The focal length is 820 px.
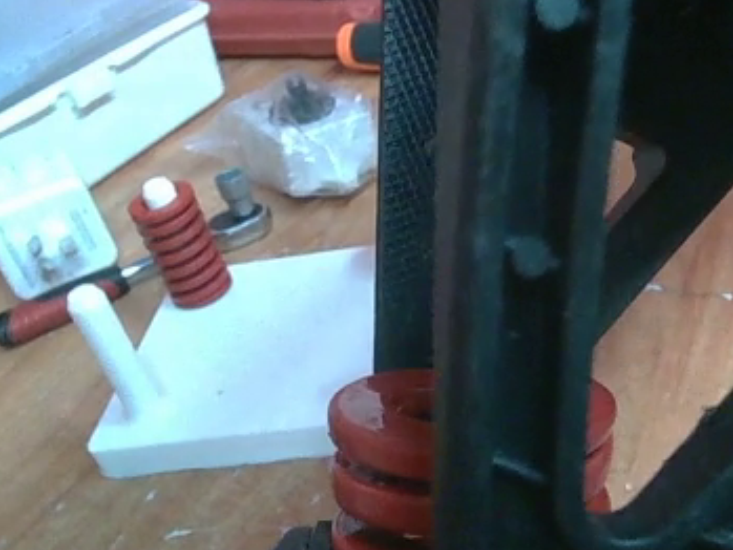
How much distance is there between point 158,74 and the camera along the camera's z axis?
1.958ft

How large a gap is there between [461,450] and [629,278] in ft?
0.243

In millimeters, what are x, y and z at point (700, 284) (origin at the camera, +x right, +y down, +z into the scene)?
(143, 4, 338)

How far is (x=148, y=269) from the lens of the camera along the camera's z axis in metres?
0.452

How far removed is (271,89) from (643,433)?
1.008ft

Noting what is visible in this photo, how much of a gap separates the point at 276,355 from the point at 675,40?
254mm

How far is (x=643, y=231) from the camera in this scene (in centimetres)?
11.9

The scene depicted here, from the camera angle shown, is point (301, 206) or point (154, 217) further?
point (301, 206)

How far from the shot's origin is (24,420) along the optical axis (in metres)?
0.381

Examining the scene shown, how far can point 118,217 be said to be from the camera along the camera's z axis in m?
0.531

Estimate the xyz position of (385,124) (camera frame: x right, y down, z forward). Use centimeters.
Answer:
(0.3, -2.1, 11.5)

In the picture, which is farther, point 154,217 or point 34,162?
point 34,162

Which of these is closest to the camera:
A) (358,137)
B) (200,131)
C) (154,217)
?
(154,217)

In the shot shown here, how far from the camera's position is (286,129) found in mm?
468

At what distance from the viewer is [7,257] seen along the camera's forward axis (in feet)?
1.468

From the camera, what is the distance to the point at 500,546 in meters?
0.056

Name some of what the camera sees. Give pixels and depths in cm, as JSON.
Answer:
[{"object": "bare white peg", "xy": [95, 341], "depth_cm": 31.2}, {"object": "flat white base plate", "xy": [253, 393], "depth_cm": 33.2}]

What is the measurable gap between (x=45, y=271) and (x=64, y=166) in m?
0.057
